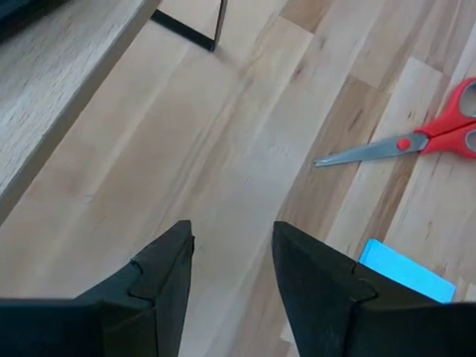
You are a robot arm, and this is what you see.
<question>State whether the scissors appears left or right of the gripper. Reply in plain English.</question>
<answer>For alignment with the scissors, the direction of travel is right.</answer>
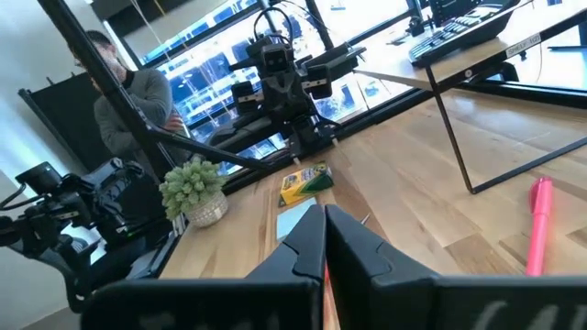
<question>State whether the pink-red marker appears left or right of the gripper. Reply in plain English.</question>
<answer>For alignment with the pink-red marker, the direction of travel is right.</answer>
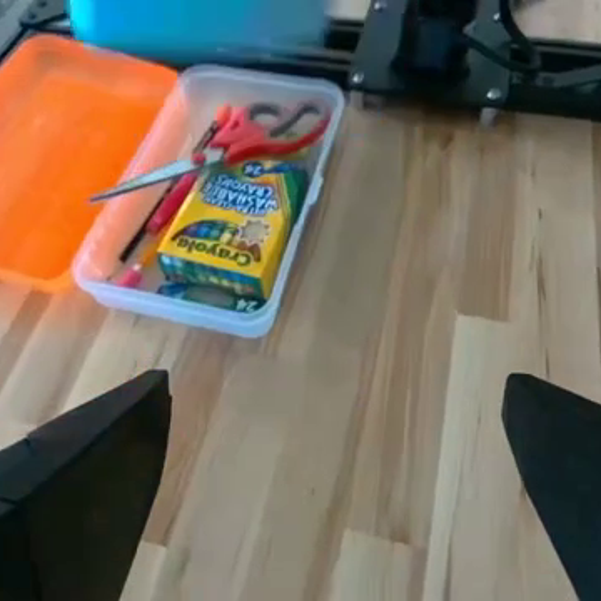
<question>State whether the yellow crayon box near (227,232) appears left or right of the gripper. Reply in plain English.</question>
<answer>For alignment with the yellow crayon box, the direction of travel is left.</answer>
